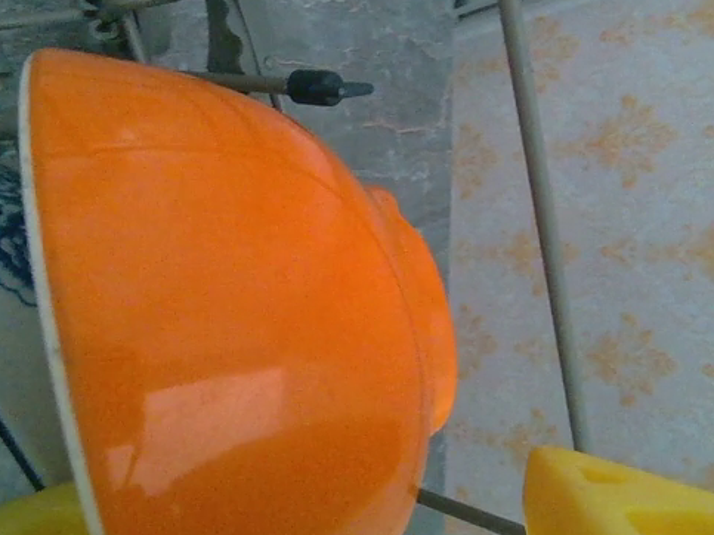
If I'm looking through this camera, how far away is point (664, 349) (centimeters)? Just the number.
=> 35.3
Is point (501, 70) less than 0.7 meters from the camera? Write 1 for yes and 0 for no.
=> 1
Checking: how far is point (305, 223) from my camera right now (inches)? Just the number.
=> 2.9
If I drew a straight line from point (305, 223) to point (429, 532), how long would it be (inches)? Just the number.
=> 14.0
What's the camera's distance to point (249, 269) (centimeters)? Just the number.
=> 6.7
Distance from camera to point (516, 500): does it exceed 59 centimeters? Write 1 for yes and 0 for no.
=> 0
